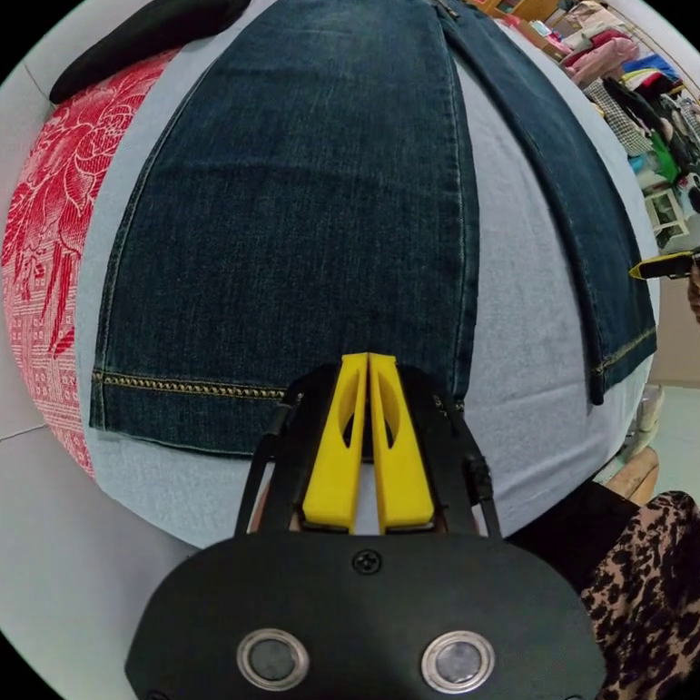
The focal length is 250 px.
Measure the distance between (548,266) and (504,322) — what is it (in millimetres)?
128

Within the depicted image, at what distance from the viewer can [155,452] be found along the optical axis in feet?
0.616

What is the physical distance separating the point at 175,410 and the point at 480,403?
0.297m

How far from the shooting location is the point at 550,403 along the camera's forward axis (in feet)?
0.874

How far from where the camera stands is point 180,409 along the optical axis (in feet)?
0.624

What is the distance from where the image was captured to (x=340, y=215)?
0.708 feet

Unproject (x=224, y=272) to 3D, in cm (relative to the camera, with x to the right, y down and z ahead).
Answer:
(-10.7, -6.6, 19.9)

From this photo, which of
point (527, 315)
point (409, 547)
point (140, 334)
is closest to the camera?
point (409, 547)

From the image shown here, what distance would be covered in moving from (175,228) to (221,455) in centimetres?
21.0

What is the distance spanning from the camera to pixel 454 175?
23.1 cm

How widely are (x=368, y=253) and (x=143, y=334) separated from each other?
21.5cm

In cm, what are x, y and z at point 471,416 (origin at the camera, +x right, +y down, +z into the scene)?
(12.7, 6.9, 24.2)

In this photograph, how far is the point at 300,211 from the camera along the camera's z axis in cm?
21.0

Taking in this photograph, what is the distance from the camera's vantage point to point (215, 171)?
196 mm

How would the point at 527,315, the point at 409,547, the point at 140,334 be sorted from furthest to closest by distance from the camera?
1. the point at 527,315
2. the point at 140,334
3. the point at 409,547

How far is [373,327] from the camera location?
0.219 meters

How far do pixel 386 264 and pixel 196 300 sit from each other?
16.9cm

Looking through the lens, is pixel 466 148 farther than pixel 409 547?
Yes

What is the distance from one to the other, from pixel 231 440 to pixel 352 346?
5.23 inches

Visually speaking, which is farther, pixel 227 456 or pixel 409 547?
pixel 227 456

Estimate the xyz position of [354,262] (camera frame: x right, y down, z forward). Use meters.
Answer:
(0.004, -0.077, 0.217)

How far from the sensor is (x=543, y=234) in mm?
270

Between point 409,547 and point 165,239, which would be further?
point 165,239
